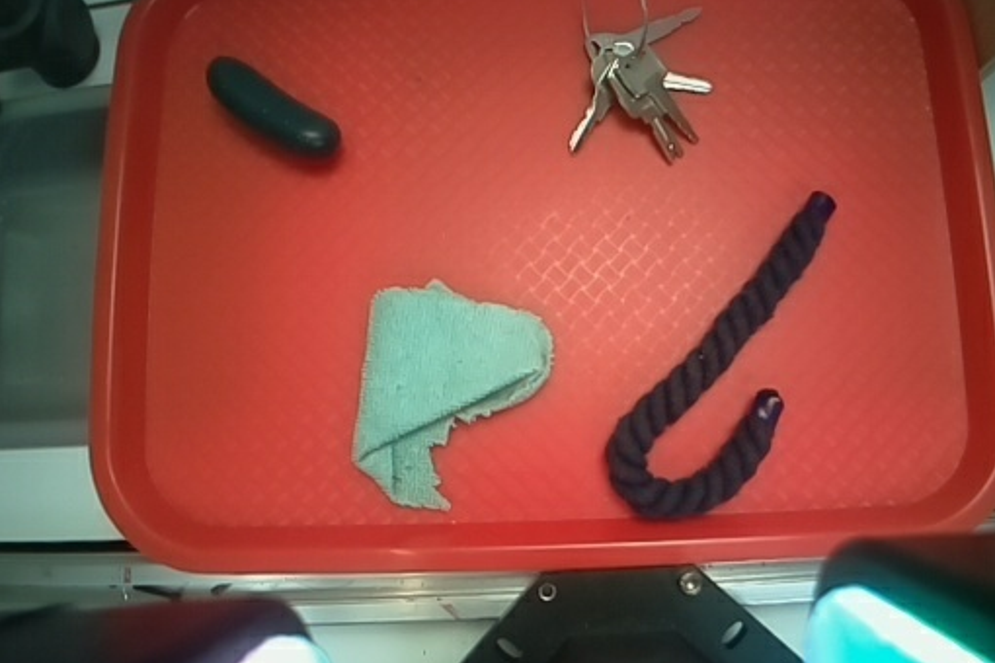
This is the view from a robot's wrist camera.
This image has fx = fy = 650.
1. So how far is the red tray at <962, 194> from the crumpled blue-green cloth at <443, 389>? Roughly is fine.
around 25 cm
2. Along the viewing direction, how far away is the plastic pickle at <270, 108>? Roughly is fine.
around 27 cm
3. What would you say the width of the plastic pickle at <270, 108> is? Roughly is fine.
around 2 cm
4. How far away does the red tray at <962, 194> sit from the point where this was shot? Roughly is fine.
around 29 cm
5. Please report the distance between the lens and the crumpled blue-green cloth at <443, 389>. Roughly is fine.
around 27 cm
